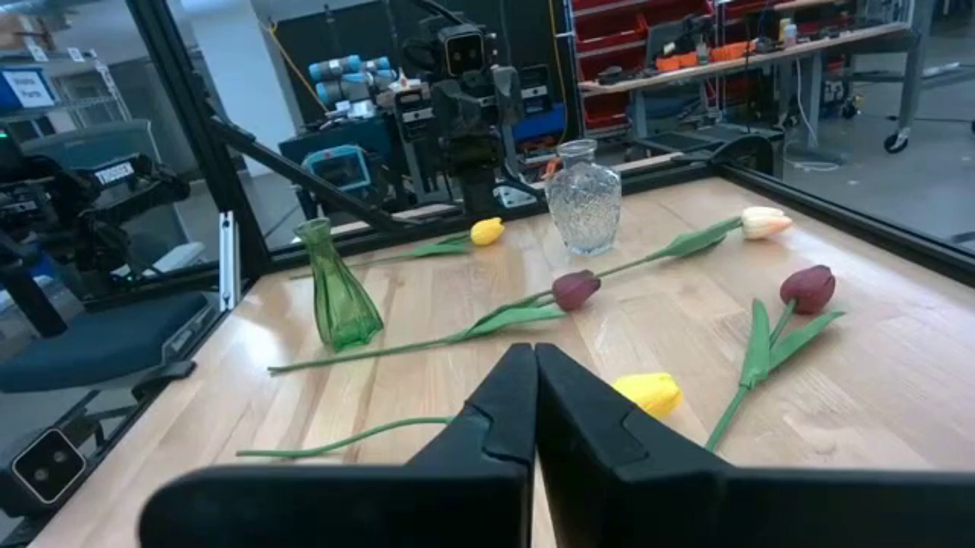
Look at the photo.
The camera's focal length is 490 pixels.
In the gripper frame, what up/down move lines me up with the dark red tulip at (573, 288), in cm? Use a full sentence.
In the tool frame, the vertical correction needed to align with the dark red tulip at (573, 288) is 12.0cm down.

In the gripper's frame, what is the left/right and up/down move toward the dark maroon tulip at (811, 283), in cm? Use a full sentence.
In the gripper's own frame, pointing the fingers straight at the dark maroon tulip at (811, 283) calls for a shift of 24.5cm right and 8.6cm down.

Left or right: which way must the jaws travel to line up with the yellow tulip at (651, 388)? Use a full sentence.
Aligning the TCP with the yellow tulip at (651, 388) requires a shift to the right.

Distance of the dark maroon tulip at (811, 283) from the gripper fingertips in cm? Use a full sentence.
The distance separating the dark maroon tulip at (811, 283) from the fingertips is 37.1cm.

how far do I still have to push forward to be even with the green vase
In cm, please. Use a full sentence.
In the pointing direction, the distance still to close between the jaws and the green vase is 35.6cm.

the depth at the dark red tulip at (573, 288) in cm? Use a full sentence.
The depth at the dark red tulip at (573, 288) is 47.0cm.

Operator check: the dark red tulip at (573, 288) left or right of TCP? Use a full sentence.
The side of the gripper that the dark red tulip at (573, 288) is on is the right.

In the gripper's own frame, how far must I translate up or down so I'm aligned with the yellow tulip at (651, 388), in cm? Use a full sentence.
The up/down offset of the yellow tulip at (651, 388) from the tool axis, in the gripper frame, is 11.8cm down.

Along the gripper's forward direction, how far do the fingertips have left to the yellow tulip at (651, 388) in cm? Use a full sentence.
For the fingertips to be even with the yellow tulip at (651, 388), the arm must advance 16.7cm.

